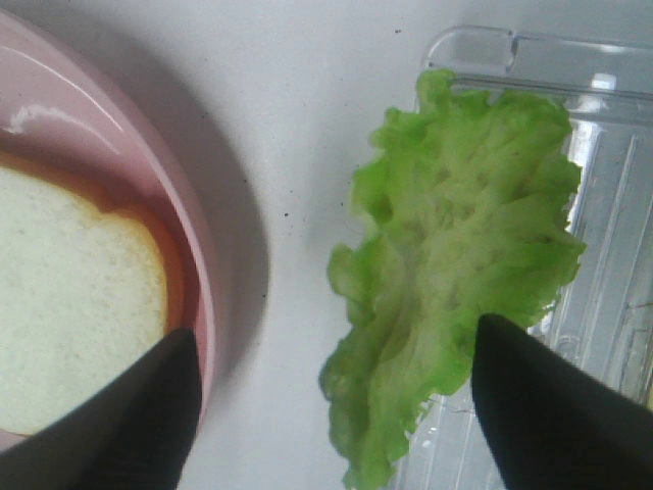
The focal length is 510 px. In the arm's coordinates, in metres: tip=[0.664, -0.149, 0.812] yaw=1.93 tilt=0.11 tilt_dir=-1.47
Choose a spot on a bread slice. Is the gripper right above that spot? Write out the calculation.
Bread slice: pixel (92, 285)
Where the gripper would land: (343, 249)
Gap right in the image: about -0.084 m
Gap up in the image: about -0.007 m
Image right, in the arm's axes = (cos(yaw), sin(yaw)) = (cos(1.93), sin(1.93)) = (-0.352, 0.936)
Image up, in the arm's axes = (-sin(yaw), cos(yaw)) = (-0.936, -0.352)
Move = gap right * image right + gap up * image up = -0.084 * (-0.352, 0.936) + (-0.007) * (-0.936, -0.352) = (0.036, -0.076) m
New position = tip + move = (0.664, -0.149) + (0.036, -0.076) = (0.700, -0.225) m
Distance to move = sqrt(0.036^2 + (-0.076)^2) = 0.084 m
Lined up (within 0.02 m)? 0.084 >= 0.02, so no
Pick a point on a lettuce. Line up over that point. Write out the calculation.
Lettuce: pixel (430, 188)
Where the gripper would land: (343, 249)
Gap right in the image: about 0.024 m
Gap up in the image: about 0.035 m
Image right, in the arm's axes = (cos(yaw), sin(yaw)) = (cos(1.93), sin(1.93)) = (-0.352, 0.936)
Image up, in the arm's axes = (-sin(yaw), cos(yaw)) = (-0.936, -0.352)
Move = gap right * image right + gap up * image up = 0.024 * (-0.352, 0.936) + 0.035 * (-0.936, -0.352) = (-0.041, 0.010) m
New position = tip + move = (0.664, -0.149) + (-0.041, 0.010) = (0.623, -0.139) m
Distance to move = sqrt((-0.041)^2 + 0.010^2) = 0.042 m
Lined up before moving (within 0.02 m)? 0.042 >= 0.02, so no
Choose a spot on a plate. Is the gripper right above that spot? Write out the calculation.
Plate: pixel (66, 117)
Where the gripper would land: (343, 249)
Gap right in the image: about -0.098 m
Gap up in the image: about 0.045 m
Image right, in the arm's axes = (cos(yaw), sin(yaw)) = (cos(1.93), sin(1.93)) = (-0.352, 0.936)
Image up, in the arm's axes = (-sin(yaw), cos(yaw)) = (-0.936, -0.352)
Move = gap right * image right + gap up * image up = -0.098 * (-0.352, 0.936) + 0.045 * (-0.936, -0.352) = (-0.008, -0.108) m
New position = tip + move = (0.664, -0.149) + (-0.008, -0.108) = (0.656, -0.257) m
Distance to move = sqrt((-0.008)^2 + (-0.108)^2) = 0.108 m
Lined up (within 0.02 m)? 0.108 >= 0.02, so no
